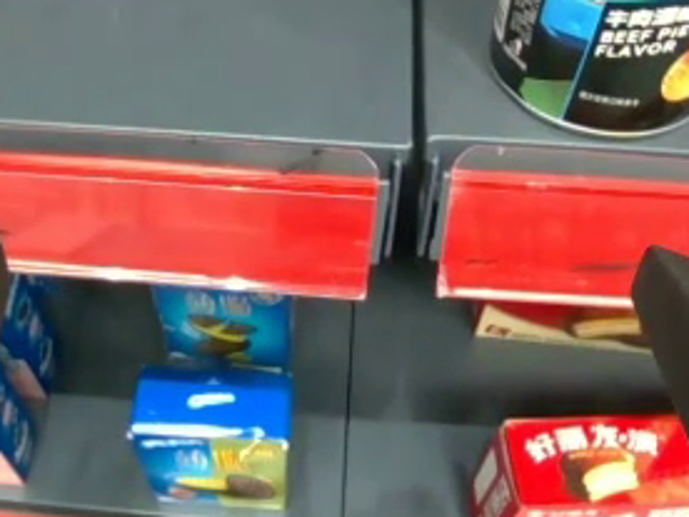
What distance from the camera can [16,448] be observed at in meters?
0.549

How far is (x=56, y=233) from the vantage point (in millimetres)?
255

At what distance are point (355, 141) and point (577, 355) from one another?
1.557ft

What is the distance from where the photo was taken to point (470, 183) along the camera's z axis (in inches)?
10.06

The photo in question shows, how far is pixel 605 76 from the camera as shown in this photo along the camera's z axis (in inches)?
9.60

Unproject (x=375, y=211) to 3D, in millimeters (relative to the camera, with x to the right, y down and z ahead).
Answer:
(9, -15, 258)

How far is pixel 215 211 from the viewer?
0.253 m

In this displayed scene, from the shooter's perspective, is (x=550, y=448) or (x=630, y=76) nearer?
(x=630, y=76)

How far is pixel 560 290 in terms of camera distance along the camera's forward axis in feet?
0.904

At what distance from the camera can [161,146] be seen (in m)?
0.250

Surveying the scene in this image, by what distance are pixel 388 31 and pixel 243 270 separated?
0.096 m

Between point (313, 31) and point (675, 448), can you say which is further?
point (675, 448)

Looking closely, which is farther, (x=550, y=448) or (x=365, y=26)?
(x=550, y=448)

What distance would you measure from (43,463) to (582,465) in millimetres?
377

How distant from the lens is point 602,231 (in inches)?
10.35

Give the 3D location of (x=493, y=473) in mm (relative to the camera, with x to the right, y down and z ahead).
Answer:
(98, 145, 554)

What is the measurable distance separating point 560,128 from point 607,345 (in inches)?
17.85

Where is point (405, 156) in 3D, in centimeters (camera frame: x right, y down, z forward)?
(1.8, -3.2, 25.9)

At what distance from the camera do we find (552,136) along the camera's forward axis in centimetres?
26.5

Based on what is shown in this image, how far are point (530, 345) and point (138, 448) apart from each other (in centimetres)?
33.4
